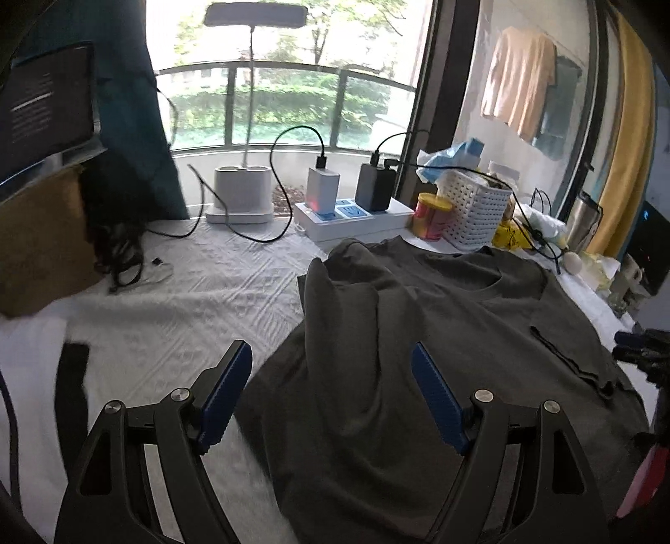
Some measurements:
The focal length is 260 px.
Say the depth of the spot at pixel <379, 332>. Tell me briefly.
Roughly 20.4 centimeters from the viewpoint.
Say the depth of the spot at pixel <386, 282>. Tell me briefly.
Roughly 24.4 centimeters from the viewpoint.
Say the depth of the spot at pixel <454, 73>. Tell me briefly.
Roughly 32.1 centimeters from the viewpoint.
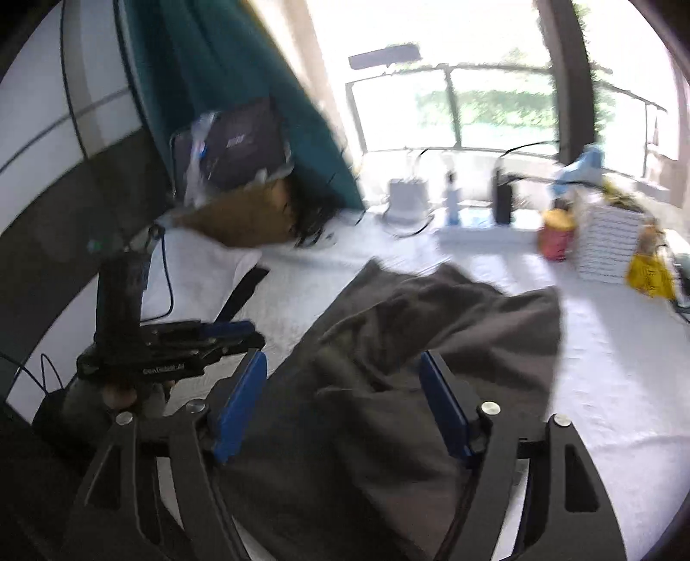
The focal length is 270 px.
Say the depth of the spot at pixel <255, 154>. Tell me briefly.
Roughly 43.3 centimeters from the viewpoint.
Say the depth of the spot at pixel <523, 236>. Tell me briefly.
Roughly 34.3 centimeters from the viewpoint.
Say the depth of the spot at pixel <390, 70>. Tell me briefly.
Roughly 136.8 centimeters from the viewpoint.
